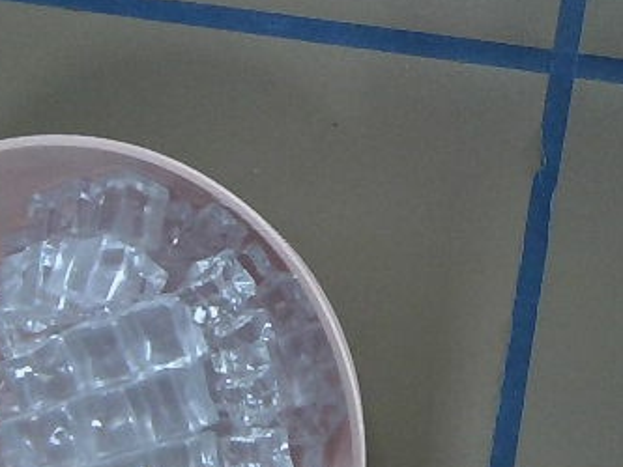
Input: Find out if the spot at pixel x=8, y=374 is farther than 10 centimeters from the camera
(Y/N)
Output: Y
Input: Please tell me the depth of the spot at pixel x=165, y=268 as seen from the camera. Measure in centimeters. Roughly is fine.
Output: 32
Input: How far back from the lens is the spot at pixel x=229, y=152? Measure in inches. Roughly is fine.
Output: 15
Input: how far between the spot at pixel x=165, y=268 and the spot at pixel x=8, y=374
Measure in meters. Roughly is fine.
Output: 0.07
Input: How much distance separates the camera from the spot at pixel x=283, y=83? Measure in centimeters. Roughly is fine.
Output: 37
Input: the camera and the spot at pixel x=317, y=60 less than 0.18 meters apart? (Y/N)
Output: N
